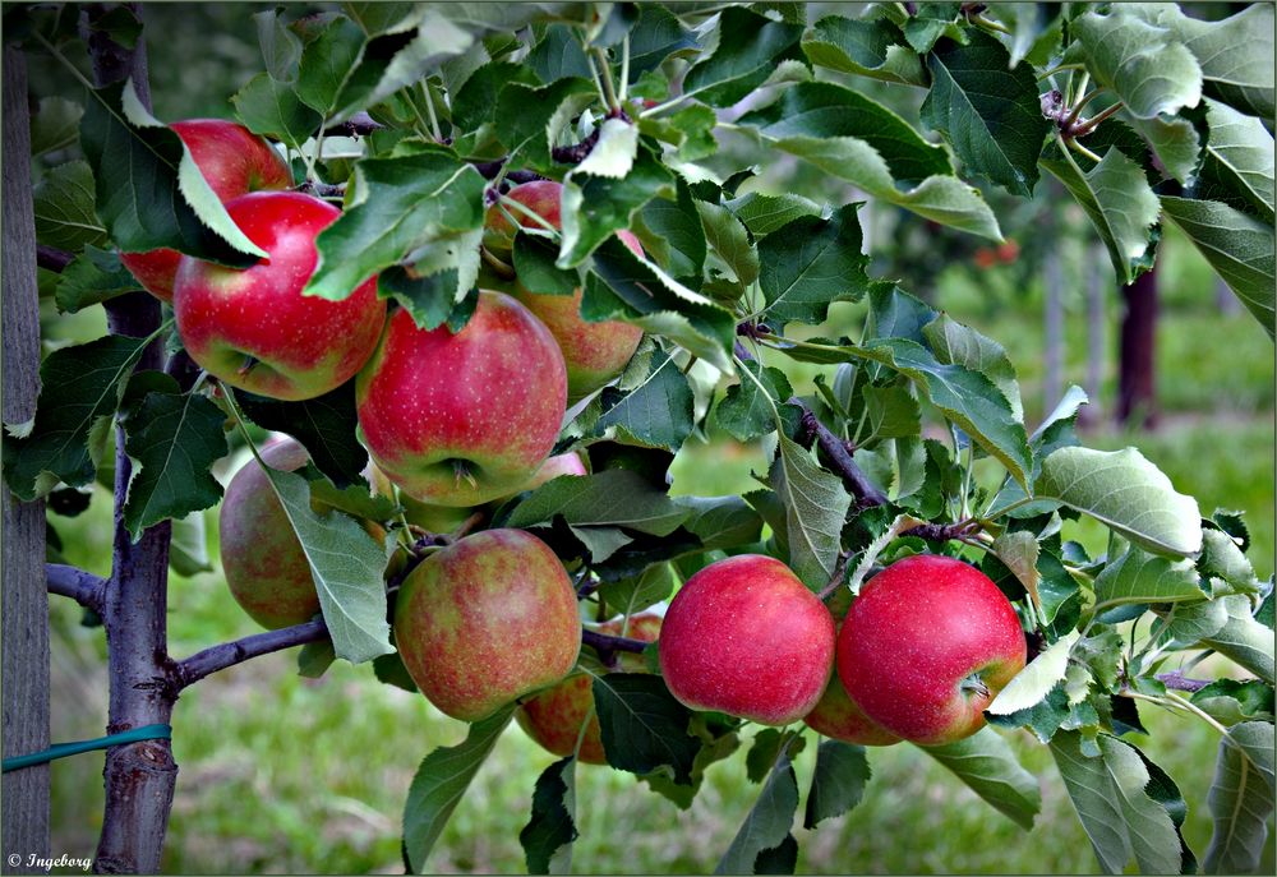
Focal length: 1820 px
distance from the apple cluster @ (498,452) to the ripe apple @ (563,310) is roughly 6.0 cm
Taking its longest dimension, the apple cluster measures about 37.0 cm.
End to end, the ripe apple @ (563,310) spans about 8.0 cm.
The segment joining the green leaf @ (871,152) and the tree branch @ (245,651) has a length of 33.3 cm.
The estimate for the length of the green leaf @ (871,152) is 8.4 cm.
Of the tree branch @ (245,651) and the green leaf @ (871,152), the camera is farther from the tree branch.
